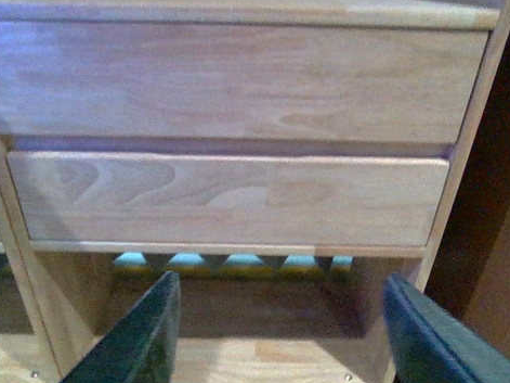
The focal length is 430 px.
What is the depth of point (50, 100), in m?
0.47
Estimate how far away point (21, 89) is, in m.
0.47
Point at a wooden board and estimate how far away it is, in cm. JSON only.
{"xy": [130, 80], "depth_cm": 46.3}
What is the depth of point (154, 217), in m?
0.56
